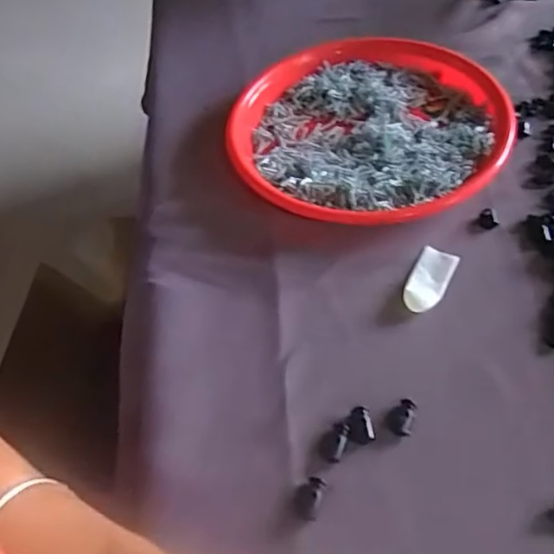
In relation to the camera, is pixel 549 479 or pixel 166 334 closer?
pixel 549 479

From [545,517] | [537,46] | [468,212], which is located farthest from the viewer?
[537,46]

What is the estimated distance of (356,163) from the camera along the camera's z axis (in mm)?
486

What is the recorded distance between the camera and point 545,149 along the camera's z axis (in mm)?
477

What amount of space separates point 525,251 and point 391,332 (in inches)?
4.65

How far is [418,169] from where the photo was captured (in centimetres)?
46.4

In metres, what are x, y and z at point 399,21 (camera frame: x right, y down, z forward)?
(0.143, -0.301, 0.670)

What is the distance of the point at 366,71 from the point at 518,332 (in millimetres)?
301

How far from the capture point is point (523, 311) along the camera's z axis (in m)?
0.395

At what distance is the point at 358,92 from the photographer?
540 millimetres

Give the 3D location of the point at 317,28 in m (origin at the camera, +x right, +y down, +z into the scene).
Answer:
(0.046, -0.289, 0.672)

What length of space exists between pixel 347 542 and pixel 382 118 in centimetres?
33.4

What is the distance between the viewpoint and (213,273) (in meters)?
0.460

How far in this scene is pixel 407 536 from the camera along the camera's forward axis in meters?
0.333

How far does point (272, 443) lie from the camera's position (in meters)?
0.373

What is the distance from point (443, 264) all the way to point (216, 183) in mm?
205

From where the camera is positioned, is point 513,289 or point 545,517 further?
point 513,289

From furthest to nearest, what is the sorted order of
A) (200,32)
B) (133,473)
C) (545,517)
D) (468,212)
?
(200,32)
(468,212)
(133,473)
(545,517)

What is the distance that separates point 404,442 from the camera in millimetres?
361

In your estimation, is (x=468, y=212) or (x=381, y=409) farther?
(x=468, y=212)

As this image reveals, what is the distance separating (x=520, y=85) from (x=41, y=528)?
50.2cm

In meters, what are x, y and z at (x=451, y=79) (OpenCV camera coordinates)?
(0.164, -0.185, 0.536)

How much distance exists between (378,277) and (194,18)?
447mm
